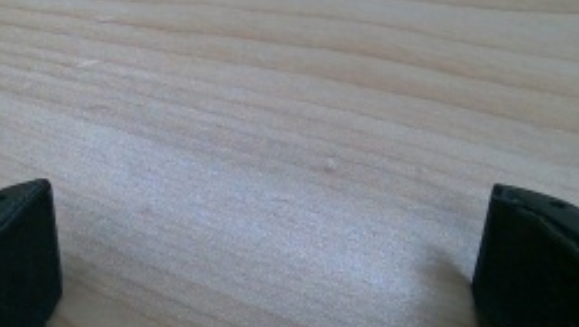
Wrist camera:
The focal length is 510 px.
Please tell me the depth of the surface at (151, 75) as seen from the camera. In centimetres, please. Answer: 12.2
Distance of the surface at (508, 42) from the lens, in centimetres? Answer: 14.0
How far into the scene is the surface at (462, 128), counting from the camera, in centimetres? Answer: 12.4
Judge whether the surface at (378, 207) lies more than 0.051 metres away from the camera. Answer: yes
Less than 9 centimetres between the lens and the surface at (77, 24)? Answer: no
